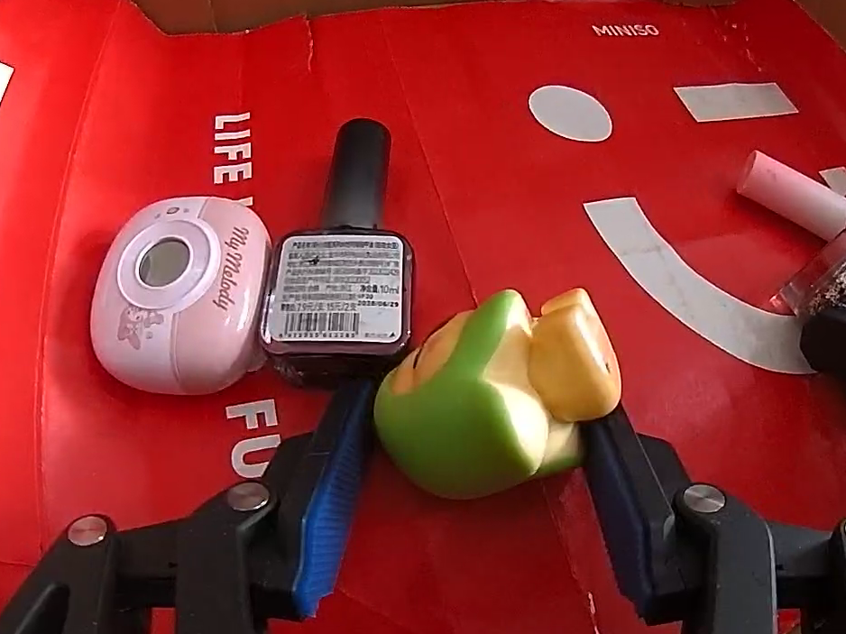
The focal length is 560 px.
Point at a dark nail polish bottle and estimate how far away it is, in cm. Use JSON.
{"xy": [339, 281], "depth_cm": 12.2}
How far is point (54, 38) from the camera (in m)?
0.143
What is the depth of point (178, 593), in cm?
5.3
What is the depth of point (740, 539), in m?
0.064
